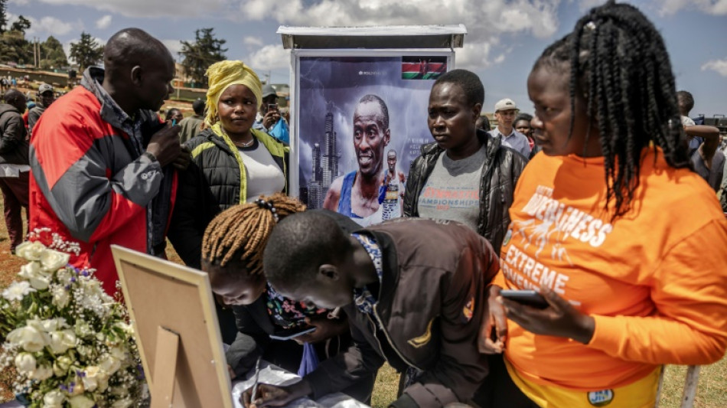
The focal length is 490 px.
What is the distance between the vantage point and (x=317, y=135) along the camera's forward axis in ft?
10.1

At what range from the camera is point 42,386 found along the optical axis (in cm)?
130

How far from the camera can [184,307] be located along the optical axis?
3.70 feet

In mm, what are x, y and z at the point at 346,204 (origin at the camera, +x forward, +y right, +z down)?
(3139, -110, 0)

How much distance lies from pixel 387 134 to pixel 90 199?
5.87ft

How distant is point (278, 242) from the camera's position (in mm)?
1320

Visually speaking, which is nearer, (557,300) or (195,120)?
(557,300)

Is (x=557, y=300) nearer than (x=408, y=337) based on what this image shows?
Yes

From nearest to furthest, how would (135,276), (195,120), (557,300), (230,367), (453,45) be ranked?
1. (557,300)
2. (135,276)
3. (230,367)
4. (453,45)
5. (195,120)

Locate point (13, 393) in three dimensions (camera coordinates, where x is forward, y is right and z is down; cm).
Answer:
(149, -106, 57)

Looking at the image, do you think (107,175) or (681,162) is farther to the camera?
(107,175)

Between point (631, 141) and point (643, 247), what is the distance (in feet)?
0.79

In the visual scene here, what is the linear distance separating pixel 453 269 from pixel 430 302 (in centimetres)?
11

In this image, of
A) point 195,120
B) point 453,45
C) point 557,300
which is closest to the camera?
point 557,300

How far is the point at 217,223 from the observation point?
5.33ft

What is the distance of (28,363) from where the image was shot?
124cm

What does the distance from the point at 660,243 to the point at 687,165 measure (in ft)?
0.66

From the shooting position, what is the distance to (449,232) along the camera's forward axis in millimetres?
1456

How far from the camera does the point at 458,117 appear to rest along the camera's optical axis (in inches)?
92.3

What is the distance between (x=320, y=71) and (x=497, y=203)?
1.43 m

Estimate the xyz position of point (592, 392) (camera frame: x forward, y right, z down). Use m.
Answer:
(1.20, 0.56, 0.46)

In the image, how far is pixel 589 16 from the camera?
121 cm

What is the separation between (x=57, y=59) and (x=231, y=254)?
74295mm
